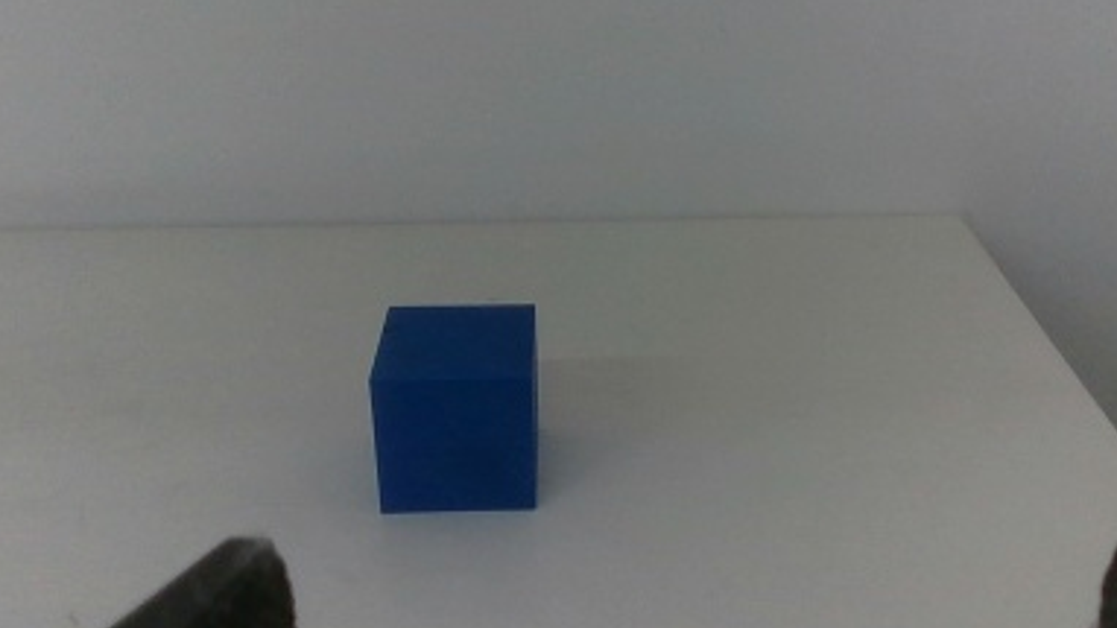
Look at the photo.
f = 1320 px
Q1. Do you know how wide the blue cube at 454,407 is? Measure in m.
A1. 0.050 m.

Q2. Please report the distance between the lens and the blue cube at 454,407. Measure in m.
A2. 0.407 m.

